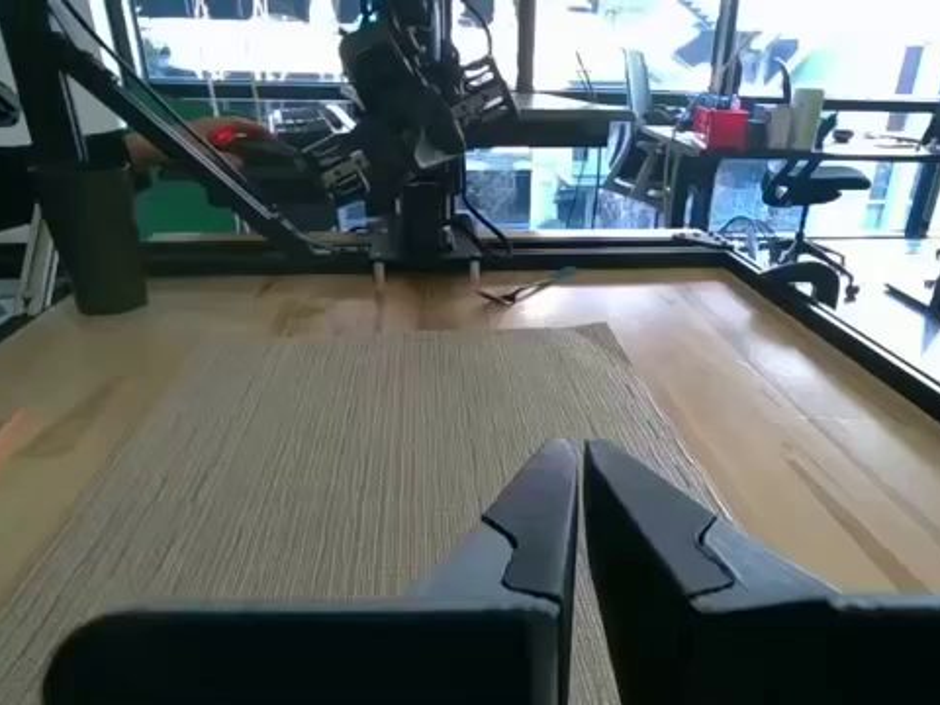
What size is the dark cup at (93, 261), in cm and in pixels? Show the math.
Physical size ≈ 13.1 cm
Endpoints: (82, 168), (100, 314)
Apparent size = √((100 − 82)² + (314 − 168)²) = 147 px
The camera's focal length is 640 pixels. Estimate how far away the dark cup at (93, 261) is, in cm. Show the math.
Depth = focal length × physical size ÷ apparent size = 640 × 13.1 ÷ 147 = 57.0 cm
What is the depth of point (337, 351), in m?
0.536
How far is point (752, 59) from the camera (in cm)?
330.0
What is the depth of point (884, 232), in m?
4.028
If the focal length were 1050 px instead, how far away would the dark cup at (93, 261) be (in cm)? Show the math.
Depth = focal length × physical size ÷ apparent size = 1050 × 13.1 ÷ 147 = 93.6 cm
